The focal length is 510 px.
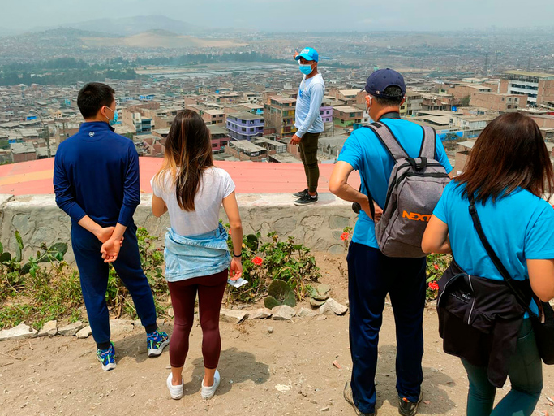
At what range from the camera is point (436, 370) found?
255cm

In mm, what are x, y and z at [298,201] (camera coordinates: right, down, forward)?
(169, -55, 4065)

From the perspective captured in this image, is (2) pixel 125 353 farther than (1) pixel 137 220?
No

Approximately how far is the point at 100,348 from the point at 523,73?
232 feet

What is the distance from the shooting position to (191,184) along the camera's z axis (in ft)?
6.96

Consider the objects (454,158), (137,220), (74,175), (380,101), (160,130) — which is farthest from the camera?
(160,130)

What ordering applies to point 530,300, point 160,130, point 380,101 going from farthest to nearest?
1. point 160,130
2. point 380,101
3. point 530,300

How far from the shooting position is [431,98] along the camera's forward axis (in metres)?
50.7

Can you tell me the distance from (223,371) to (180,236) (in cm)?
80

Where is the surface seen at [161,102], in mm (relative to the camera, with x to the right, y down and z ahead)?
(-13485, -12306, 59707)

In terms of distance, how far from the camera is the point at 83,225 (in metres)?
2.45

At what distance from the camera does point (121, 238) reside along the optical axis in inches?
97.5

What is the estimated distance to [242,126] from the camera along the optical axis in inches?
1469

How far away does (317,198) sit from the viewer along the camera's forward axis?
13.7 feet

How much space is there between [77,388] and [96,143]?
3.89 feet

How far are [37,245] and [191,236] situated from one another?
2.28 m

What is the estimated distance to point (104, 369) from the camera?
2.64m

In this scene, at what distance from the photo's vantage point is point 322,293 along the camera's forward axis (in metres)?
3.50

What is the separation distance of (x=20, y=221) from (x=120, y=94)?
67096 millimetres

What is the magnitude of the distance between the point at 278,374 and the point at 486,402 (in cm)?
106

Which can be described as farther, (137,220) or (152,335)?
(137,220)

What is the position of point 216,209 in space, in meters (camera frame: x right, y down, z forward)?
(-0.26, 0.01, 2.21)

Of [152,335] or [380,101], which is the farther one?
[152,335]
